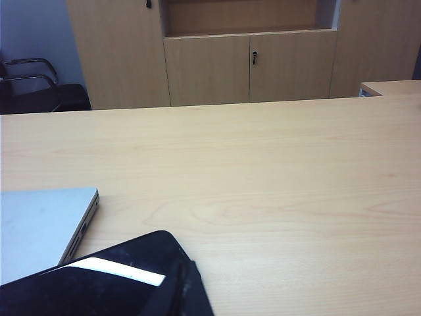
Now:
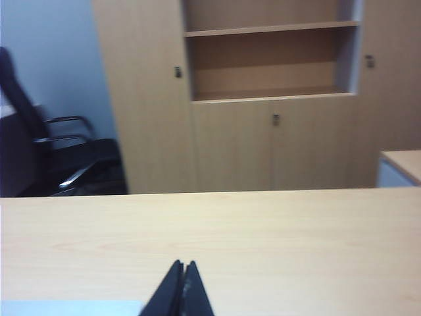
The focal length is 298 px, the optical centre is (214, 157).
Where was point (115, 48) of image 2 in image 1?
out of view
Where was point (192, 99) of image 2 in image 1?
[165, 35]
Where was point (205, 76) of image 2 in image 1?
[179, 12]
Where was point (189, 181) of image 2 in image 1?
hidden
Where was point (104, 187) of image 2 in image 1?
hidden
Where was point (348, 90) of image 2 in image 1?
[330, 27]
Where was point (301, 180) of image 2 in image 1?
hidden
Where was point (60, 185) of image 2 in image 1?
hidden
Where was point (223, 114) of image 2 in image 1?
[198, 52]
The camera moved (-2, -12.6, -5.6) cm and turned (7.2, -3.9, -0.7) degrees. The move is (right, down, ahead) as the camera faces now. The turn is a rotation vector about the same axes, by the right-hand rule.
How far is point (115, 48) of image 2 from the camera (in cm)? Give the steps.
Same point in image 1: out of view, so can't triangulate
Depth by eye ≈ 179.0 cm
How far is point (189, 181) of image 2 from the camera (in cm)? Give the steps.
Same point in image 1: hidden, so can't triangulate
Depth by eye ≈ 209.4 cm
